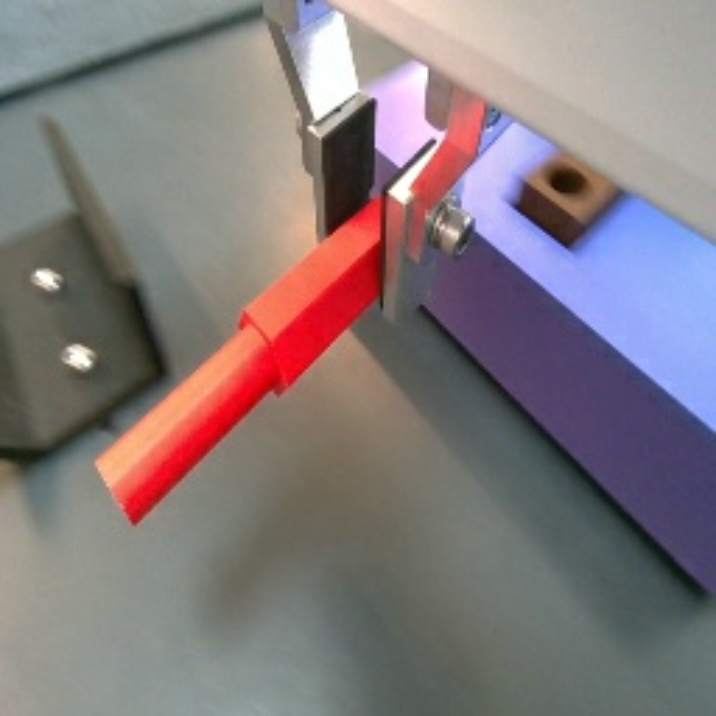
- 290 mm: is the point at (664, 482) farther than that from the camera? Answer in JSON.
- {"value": false}
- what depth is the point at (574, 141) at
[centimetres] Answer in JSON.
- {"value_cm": 6.5}
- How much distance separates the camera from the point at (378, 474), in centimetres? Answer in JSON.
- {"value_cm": 18.6}
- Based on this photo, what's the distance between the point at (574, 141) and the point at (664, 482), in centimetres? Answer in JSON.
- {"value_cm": 13.5}
